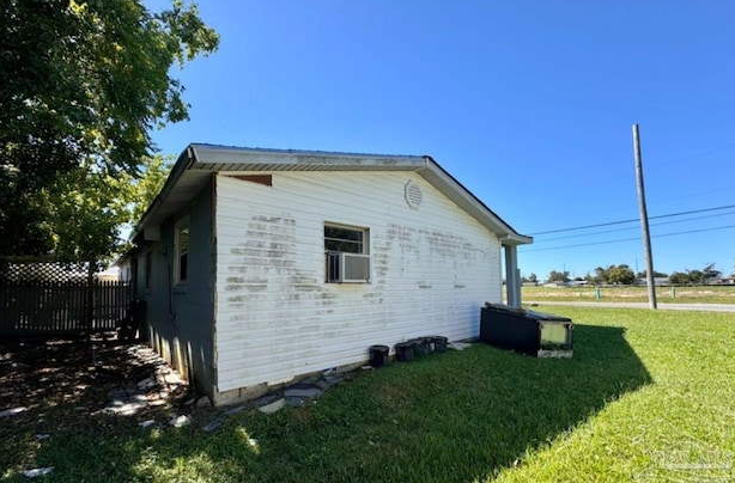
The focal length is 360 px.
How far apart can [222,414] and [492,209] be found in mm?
7956

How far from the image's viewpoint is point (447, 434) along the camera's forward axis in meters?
3.69

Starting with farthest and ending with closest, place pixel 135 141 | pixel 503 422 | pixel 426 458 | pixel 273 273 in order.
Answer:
pixel 135 141
pixel 273 273
pixel 503 422
pixel 426 458

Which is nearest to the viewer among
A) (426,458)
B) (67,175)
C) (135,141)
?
(426,458)

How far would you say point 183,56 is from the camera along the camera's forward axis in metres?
9.54

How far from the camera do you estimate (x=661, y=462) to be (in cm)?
310

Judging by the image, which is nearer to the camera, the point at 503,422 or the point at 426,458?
the point at 426,458

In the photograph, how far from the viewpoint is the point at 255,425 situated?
3841mm

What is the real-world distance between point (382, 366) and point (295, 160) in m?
3.73

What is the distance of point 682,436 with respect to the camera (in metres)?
3.59

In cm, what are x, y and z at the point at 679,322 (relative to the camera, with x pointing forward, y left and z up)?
(1205, -1033, -268)

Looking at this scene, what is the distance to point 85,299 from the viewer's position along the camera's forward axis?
10284 mm

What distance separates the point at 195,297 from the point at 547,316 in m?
6.73

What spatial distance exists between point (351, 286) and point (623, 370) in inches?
190

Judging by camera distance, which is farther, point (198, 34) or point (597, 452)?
point (198, 34)

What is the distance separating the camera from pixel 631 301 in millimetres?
24294

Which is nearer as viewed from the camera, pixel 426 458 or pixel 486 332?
pixel 426 458

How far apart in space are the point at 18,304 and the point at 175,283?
22.4ft

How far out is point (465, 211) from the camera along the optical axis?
371 inches

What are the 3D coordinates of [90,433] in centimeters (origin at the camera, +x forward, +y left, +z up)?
(376, 292, -202)

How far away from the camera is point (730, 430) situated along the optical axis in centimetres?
372

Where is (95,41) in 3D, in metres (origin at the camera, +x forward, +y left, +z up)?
(6.22, 4.81, 3.54)

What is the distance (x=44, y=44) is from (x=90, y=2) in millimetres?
880
